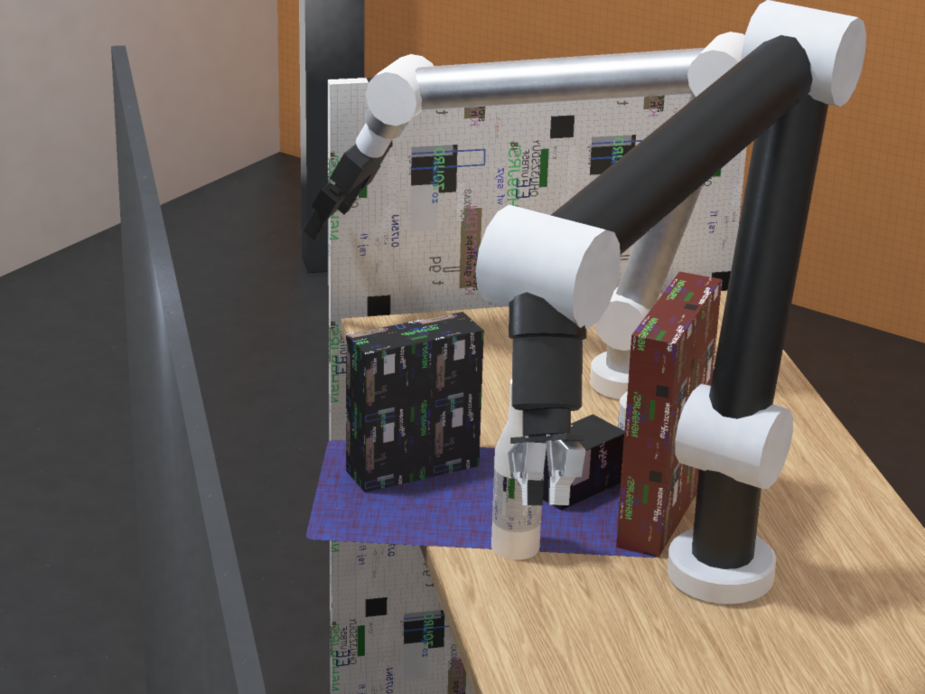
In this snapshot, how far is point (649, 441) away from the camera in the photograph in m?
2.40

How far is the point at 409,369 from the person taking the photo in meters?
2.54

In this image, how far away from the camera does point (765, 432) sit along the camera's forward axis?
2.28 metres

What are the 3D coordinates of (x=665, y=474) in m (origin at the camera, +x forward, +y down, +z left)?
(2.414, 0.154, -0.245)

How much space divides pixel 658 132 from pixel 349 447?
2.444 ft

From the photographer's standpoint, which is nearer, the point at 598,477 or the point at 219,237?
the point at 598,477

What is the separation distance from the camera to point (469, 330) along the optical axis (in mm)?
2561

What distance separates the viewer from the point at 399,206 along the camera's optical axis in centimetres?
302.7

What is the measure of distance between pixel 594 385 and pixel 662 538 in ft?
1.40

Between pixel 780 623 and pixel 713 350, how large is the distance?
371 millimetres

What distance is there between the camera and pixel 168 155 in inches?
218.44

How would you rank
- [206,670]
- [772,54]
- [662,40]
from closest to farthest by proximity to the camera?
[206,670] → [772,54] → [662,40]

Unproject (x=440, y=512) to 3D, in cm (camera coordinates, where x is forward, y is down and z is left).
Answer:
(254.8, 21.1, 2.8)

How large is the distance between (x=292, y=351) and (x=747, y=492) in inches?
101.35

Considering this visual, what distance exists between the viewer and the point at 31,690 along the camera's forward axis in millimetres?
3590

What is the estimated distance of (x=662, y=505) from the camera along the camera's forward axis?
95.83 inches

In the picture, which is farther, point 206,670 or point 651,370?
point 651,370

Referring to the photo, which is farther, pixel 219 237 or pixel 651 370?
pixel 219 237

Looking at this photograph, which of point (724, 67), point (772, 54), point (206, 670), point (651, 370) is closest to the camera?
point (206, 670)

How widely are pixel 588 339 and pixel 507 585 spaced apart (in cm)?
67.9

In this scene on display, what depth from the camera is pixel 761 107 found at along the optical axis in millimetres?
2106

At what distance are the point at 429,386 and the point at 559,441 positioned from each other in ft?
2.24

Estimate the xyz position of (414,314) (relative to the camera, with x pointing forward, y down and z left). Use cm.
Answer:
(306.2, -5.1, 7.4)
